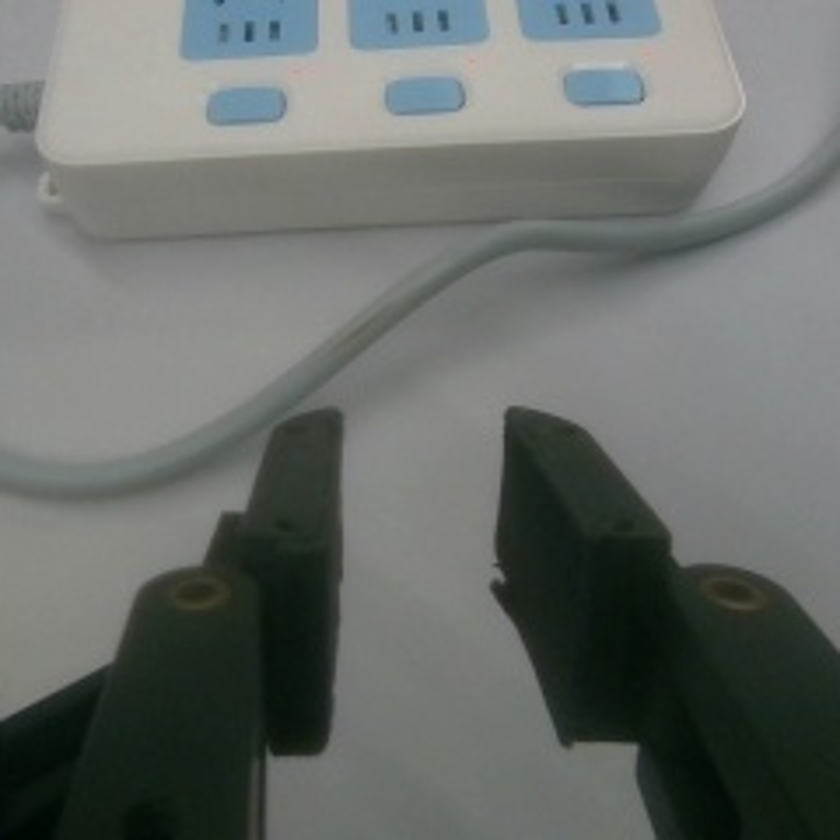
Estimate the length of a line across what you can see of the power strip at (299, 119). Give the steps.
Actual size ≈ 16.3 cm
Opposite edges: (40, 119), (736, 119)
Size in the image = 736 - 40 = 696 px
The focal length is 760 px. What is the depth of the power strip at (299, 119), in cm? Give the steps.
Depth = focal length · actual size / size in the image = 760 · 16.3 / 696 = 17.8 cm
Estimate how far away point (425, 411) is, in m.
0.177
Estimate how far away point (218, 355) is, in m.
0.185
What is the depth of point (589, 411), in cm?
17.6
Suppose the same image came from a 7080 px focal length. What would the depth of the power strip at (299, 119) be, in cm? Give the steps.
Depth = focal length · actual size / size in the image = 7080 · 16.3 / 696 = 165.8 cm
